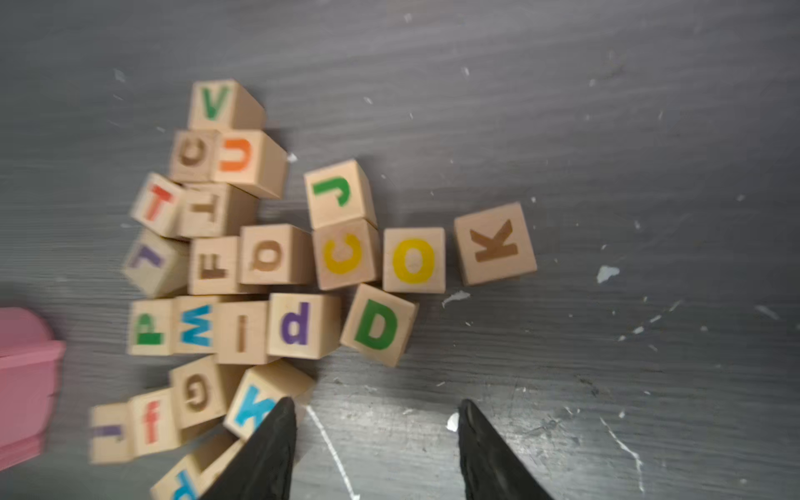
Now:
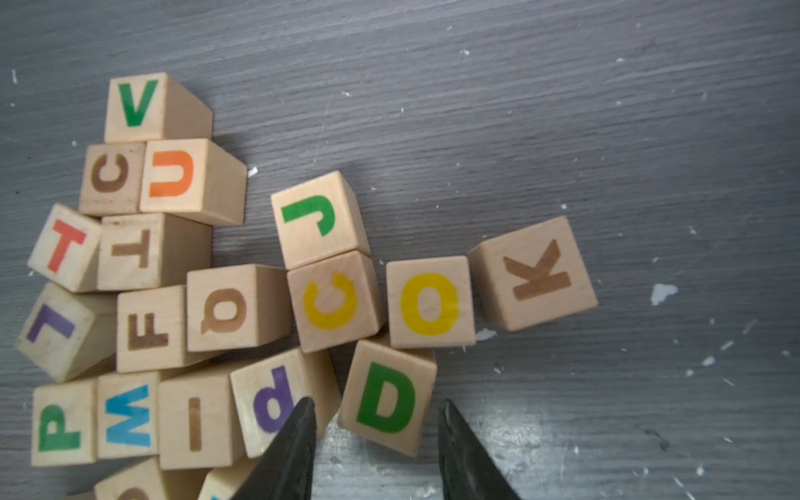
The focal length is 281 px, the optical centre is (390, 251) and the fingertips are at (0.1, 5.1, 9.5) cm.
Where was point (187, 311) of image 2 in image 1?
[240, 254]
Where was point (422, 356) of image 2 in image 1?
[405, 298]
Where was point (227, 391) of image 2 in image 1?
[265, 312]
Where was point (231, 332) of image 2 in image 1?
[271, 271]
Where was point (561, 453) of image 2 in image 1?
[513, 391]
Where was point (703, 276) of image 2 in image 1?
[642, 262]
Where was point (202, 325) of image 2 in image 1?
[250, 265]
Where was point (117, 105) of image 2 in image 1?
[199, 103]
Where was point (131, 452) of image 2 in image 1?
[196, 350]
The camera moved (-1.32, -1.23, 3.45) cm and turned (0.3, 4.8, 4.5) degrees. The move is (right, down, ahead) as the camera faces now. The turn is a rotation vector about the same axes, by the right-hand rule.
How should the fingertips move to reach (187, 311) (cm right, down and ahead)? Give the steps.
Same point in image 1: (240, 254)
Lens distortion: small, but non-square pixels can throw off triangulation
Estimated depth ≈ 10.9 cm
Right of the camera = (x − centre x) × depth ÷ focal length = (187 − 390) × 10.9 ÷ 281 = -7.9 cm
Down from the camera = (y − centre y) × depth ÷ focal length = (311 − 251) × 10.9 ÷ 281 = 2.3 cm
From the fingertips = (right, down, depth) − fingertips = (-7.9, 2.3, 10.9) − (0.1, 5.1, 9.5) = (-8.0, -2.8, 1.4) cm
Is that point where the fingertips would close? no
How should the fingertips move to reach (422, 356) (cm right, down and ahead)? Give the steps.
Same point in image 1: (405, 298)
Lens distortion: small
Corrected for the turn = (405, 298) rotated by (-0.3, -4.8, -4.5) degrees = (385, 299)
Shift in y = 299 − 356 = -57 px
Pixels from centre = 299 − 251 = 48 px
Depth = (focal length × move down − pixels from centre × move ahead) ÷ shift = (281 × (-1.23) − 48 × 3.45) ÷ (-57) = (-345.63 − 165.6) ÷ (-57) = -511.23 ÷ (-57) = 9.0 cm
Right of the camera ≈ 1.0 cm
Down from the camera ≈ 3.1 cm
From the fingertips = (right, down, depth) − fingertips = (1.0, 3.1, 9.0) − (0.1, 5.1, 9.5) = (0.9, -2.0, -0.5) cm
Is that point where the fingertips would close? no
